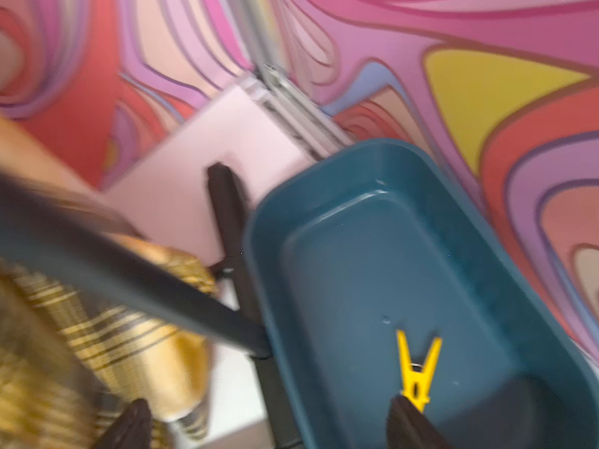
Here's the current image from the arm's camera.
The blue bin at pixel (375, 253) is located 9.4 inches from the end effector's fingertips.
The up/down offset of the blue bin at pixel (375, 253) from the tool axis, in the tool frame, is 3.0 inches down.
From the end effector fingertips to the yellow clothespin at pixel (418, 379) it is 8.2 inches.
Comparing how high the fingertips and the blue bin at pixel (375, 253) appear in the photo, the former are lower.
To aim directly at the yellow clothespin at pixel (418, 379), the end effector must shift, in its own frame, down.
